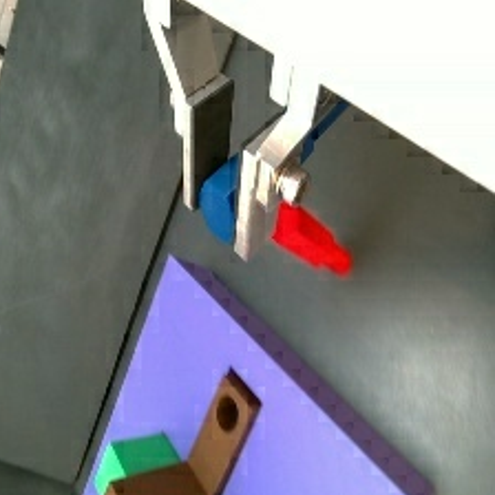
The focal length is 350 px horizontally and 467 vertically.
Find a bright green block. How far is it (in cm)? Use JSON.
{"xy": [127, 458], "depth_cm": 25.4}
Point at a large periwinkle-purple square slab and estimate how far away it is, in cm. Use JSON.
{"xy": [312, 480], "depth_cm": 21.3}
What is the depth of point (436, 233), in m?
0.232
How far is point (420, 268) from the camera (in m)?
0.235
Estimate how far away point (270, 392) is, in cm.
23.8
